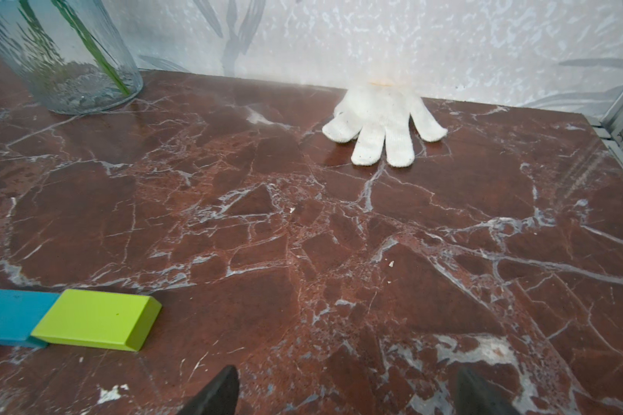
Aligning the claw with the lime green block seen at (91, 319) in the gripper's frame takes 16.4 cm left and 3.3 cm down.
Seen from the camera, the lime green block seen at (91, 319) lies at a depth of 16.4 cm.
